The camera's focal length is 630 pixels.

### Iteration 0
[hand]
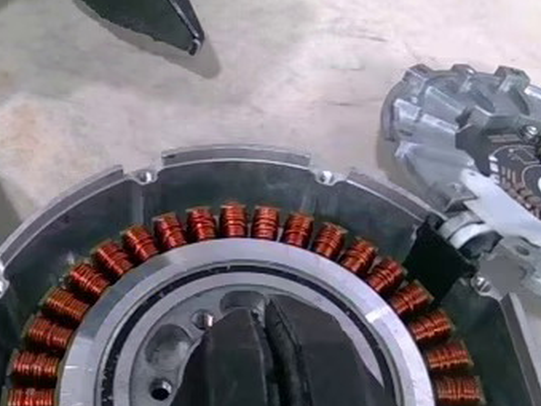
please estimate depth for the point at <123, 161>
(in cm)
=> 15.3 cm
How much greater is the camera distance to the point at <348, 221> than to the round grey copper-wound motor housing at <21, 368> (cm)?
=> 3.4 cm
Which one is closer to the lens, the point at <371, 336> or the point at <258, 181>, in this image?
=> The point at <371, 336>

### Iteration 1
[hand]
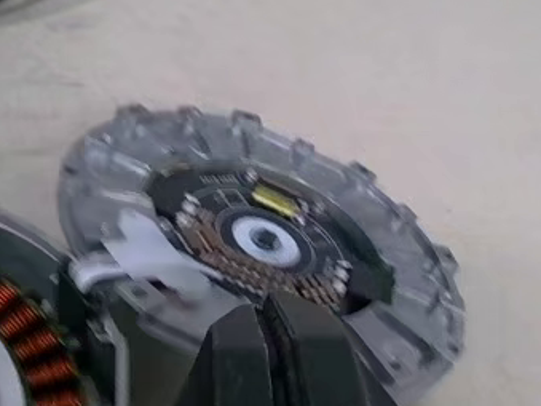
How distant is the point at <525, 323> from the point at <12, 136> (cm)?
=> 13.4 cm
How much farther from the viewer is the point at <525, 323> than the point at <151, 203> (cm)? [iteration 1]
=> 2.5 cm

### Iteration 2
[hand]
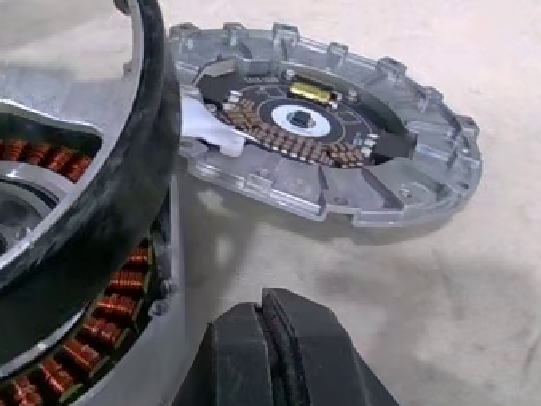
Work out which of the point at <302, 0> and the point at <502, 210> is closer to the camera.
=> The point at <502, 210>

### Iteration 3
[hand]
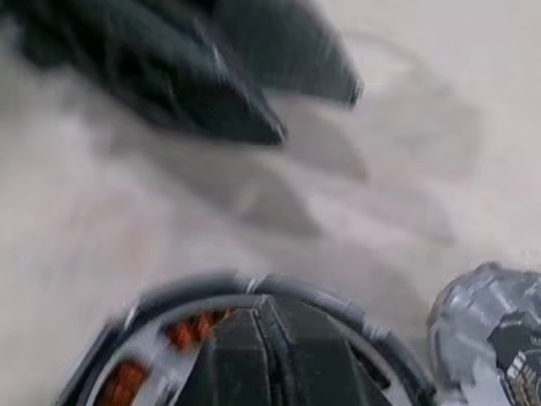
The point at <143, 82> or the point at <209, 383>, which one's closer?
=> The point at <209, 383>
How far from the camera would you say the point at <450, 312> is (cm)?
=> 15.0 cm
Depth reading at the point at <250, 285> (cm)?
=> 14.0 cm
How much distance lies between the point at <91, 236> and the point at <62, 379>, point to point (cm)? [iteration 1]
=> 2.7 cm

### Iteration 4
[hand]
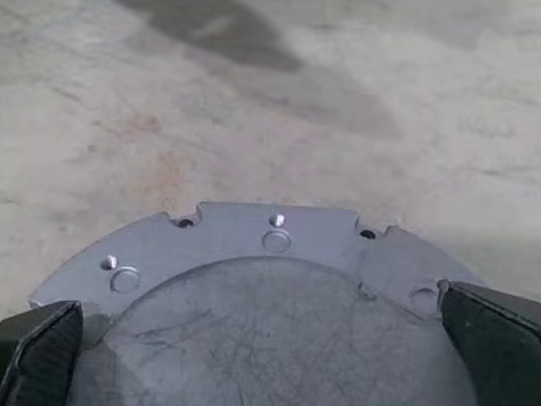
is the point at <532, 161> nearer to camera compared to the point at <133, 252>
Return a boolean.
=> False
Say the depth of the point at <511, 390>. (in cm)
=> 8.4 cm
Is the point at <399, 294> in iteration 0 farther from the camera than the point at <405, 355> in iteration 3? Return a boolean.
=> False

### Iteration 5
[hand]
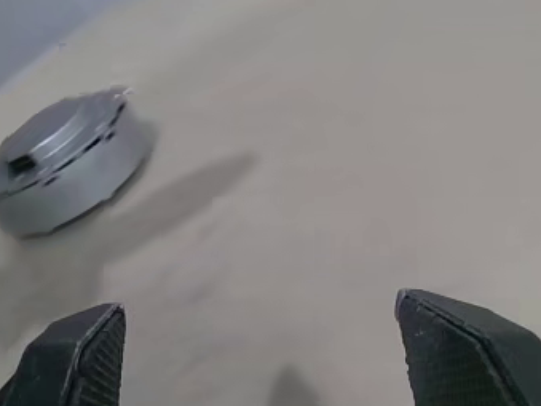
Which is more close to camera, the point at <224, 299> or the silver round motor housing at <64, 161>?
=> The point at <224, 299>
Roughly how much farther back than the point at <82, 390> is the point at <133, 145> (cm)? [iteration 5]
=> 25.0 cm
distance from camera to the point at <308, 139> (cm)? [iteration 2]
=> 15.2 cm
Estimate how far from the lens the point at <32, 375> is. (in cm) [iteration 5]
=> 7.0 cm
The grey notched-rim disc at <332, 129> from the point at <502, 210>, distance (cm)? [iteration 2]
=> 4.7 cm
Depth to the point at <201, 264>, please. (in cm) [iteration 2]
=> 14.7 cm
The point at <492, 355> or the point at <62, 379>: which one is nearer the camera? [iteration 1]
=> The point at <62, 379>
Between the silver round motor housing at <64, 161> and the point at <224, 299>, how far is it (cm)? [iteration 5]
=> 13.3 cm
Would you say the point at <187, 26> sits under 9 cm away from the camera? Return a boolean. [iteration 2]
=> False
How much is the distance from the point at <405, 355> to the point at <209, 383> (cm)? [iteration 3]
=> 8.1 cm
